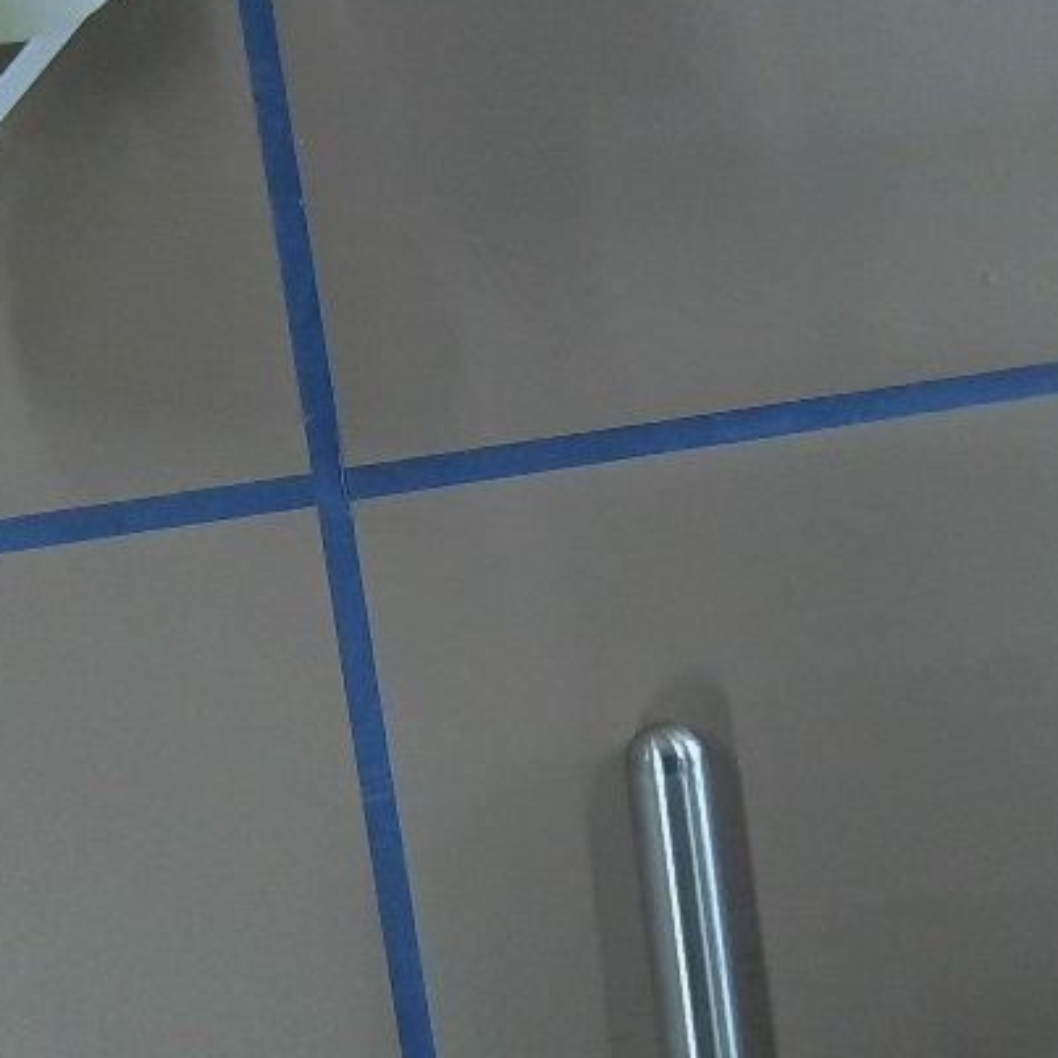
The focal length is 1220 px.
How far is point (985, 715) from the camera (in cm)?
37.3
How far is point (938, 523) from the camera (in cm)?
37.1
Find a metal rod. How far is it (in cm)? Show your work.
Location: (668, 754)
Endpoints: (650, 939), (728, 930)
Span in the image = sqrt((728 - 650)^2 + (939 - 930)^2) = 79 px
True span ≈ 2.3 cm
Distance from the camera = focal length * true span / span in the image = 1220 * 2.3 / 79 = 35.5 cm
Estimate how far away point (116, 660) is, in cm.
35.5
